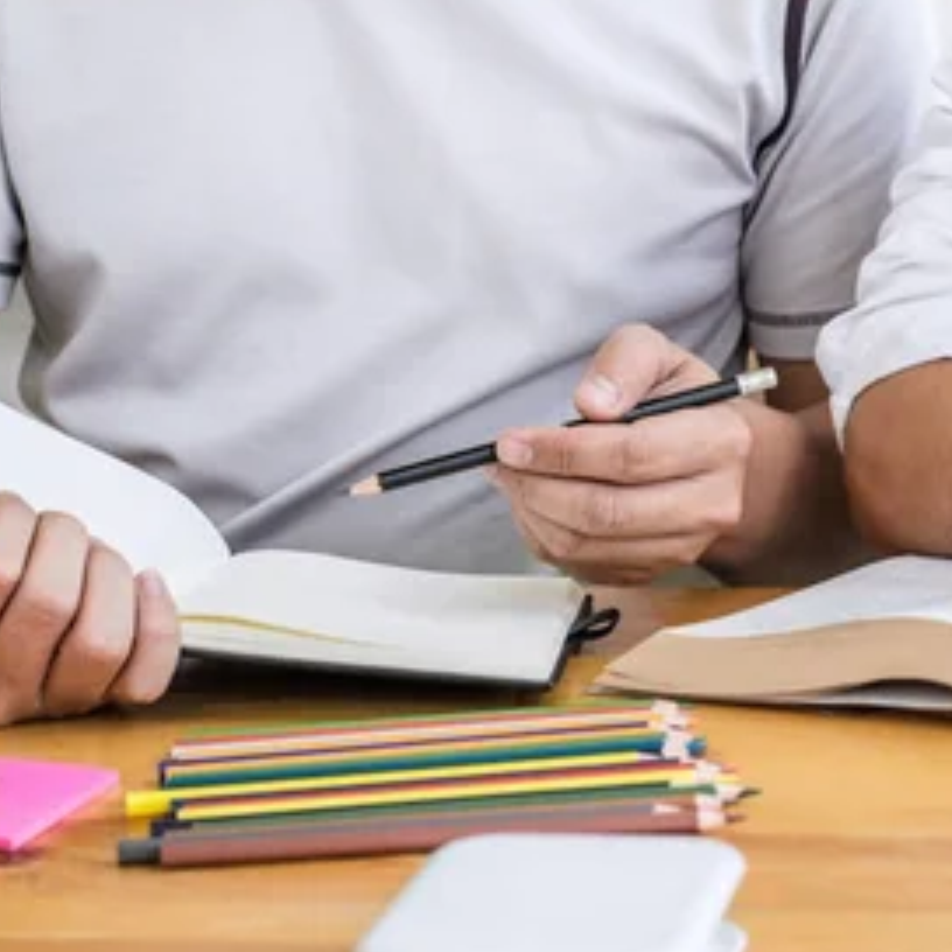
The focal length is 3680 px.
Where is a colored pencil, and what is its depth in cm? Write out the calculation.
Position in the image: (421, 831)
Edges: (120, 852), (736, 817)
Size in the image = √((736 − 120)² + (852 − 817)²) = 617 px
Physical size ≈ 18.0 cm
Depth = focal length × physical size ÷ size in the image = 3680 × 18.0 ÷ 617 = 107.4 cm
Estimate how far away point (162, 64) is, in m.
1.58
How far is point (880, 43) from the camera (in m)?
1.63
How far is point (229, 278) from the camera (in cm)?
158.0
